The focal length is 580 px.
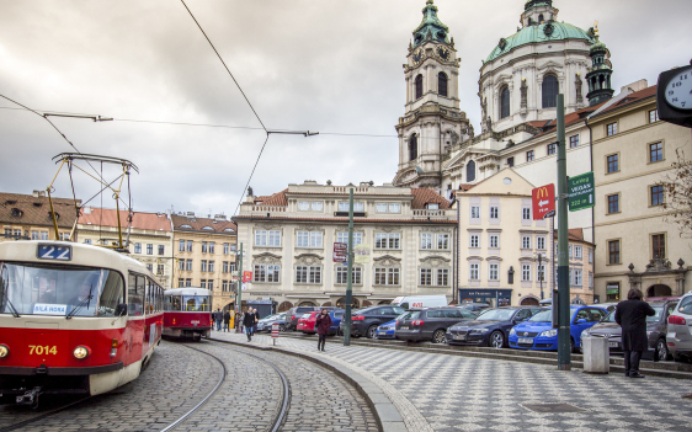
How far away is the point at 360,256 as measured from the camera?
1054 inches

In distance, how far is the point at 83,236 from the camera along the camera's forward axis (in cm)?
7105

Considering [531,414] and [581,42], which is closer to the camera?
[531,414]

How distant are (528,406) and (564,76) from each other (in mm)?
76109

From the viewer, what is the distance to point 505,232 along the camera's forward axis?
53002 millimetres

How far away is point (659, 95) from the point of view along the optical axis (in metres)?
6.86

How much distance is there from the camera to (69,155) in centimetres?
1462

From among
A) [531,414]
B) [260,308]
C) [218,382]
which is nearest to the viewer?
[531,414]

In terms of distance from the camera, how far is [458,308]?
2451 centimetres

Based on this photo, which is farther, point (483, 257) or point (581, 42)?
point (581, 42)

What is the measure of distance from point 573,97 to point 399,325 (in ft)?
204

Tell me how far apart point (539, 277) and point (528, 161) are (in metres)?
19.0

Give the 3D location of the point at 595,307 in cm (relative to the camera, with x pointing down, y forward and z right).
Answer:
(292, 1875, 797)

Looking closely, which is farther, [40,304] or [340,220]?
[340,220]

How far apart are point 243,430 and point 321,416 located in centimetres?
151

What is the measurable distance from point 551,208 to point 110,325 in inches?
403

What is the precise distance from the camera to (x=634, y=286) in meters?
49.7

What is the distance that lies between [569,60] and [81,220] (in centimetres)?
6636

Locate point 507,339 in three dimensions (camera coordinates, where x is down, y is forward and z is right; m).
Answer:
(4.06, 19.26, 5.33)

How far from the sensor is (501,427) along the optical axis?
24.2ft

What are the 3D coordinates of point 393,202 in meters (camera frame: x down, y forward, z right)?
(-1.28, 55.41, 4.50)

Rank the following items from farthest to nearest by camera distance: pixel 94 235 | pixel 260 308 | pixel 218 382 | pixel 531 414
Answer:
pixel 94 235
pixel 260 308
pixel 218 382
pixel 531 414

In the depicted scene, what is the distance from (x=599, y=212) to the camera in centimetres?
5530
